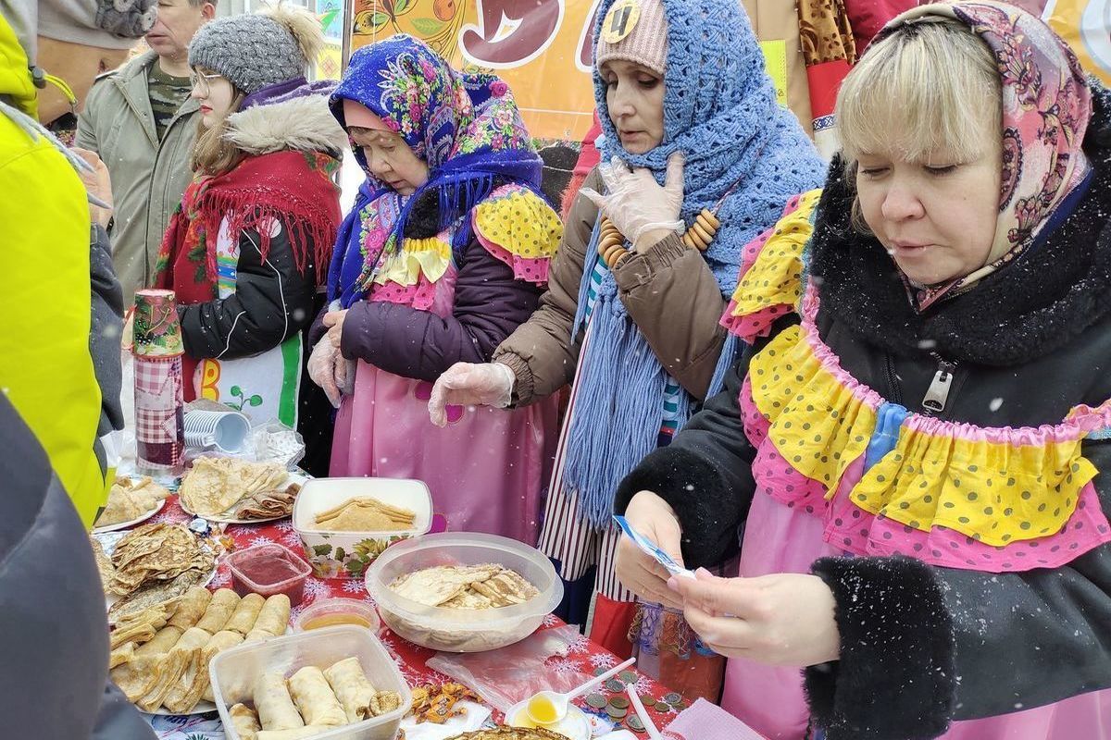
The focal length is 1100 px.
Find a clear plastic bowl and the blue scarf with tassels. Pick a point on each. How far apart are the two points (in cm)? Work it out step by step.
Clear plastic bowl: at (462, 619), depth: about 138.7 cm
Blue scarf with tassels: at (439, 138), depth: about 209.2 cm
Difference across the image: about 76.4 cm
Depth difference = 209.2 - 138.7 = 70.5 cm
Straight-line distance = sqrt(difference across the image^2 + depth difference^2) = sqrt(76.4^2 + 70.5^2) = 104.0 cm
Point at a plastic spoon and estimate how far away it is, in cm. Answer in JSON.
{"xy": [560, 701], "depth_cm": 130.6}
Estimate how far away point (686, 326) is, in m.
1.61
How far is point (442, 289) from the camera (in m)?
2.05
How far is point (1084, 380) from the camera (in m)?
1.09
